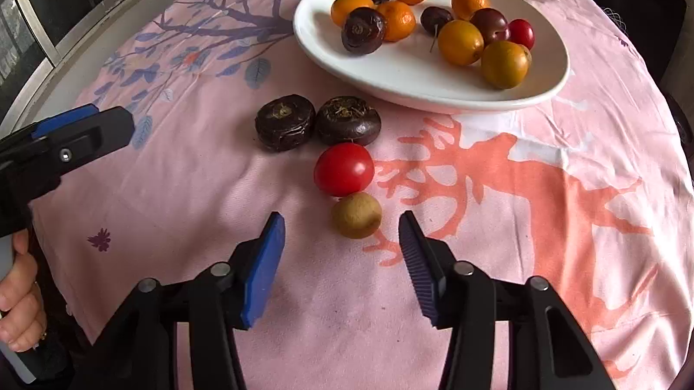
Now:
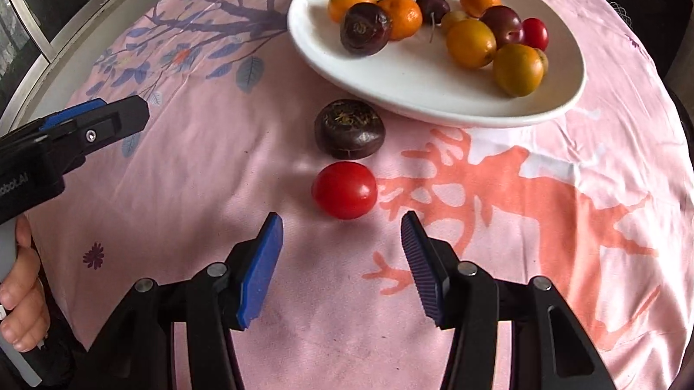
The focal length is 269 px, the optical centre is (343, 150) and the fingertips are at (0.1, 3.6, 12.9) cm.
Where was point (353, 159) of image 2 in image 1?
[353, 143]
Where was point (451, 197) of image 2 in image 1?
[444, 177]
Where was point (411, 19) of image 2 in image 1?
[405, 22]
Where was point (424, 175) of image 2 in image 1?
[418, 158]
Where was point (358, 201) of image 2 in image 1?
[356, 178]
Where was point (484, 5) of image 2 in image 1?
[473, 8]
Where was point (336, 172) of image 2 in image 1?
[336, 154]
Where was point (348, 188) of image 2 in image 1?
[347, 166]
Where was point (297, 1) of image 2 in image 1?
[301, 8]
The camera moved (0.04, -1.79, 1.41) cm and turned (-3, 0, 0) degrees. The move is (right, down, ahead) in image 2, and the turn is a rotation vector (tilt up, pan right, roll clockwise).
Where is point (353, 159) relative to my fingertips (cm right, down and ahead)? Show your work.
In image 1: (353, 143)
Lens distortion: small
With the camera's turn undone = (353, 143) rotated by (3, 0, 0) degrees = (353, 129)
Shift in y = 129 - 159 = -30 px
Pixels from centre = 129 - 150 = -21 px
Depth = (focal length * move down - pixels from centre * move ahead) / shift = (269 * (-1.79) - (-21) * 1.41) / (-30) = (-481.51 - (-29.61)) / (-30) = -451.9 / (-30) = 15.1 cm
Right of the camera = (x - centre x) * depth / focal length = (353 - 343) * 15.1 / 269 = 0.6 cm
Down from the camera = (y - centre y) * depth / focal length = (159 - 150) * 15.1 / 269 = 0.5 cm
Offset = (right, down, depth) - fingertips = (0.6, 0.5, 15.1) - (0.1, 3.6, 12.9) = (0.5, -3.1, 2.2) cm
Would the fingertips close on that exact spot? no
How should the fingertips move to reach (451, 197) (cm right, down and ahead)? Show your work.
In image 1: (444, 177)
Lens distortion: small
With the camera's turn undone = (444, 177) rotated by (3, 0, 0) degrees = (444, 163)
Shift in y = 163 - 197 = -34 px
Pixels from centre = 163 - 150 = 13 px
Depth = (focal length * move down - pixels from centre * move ahead) / shift = (269 * (-1.79) - 13 * 1.41) / (-34) = (-481.51 - 18.33) / (-34) = -499.84 / (-34) = 14.7 cm
Right of the camera: about 6.4 cm
Down from the camera: about 2.8 cm
Offset = (right, down, depth) - fingertips = (6.4, 2.8, 14.7) - (0.1, 3.6, 12.9) = (6.3, -0.8, 1.8) cm
Would the fingertips close on that exact spot? no
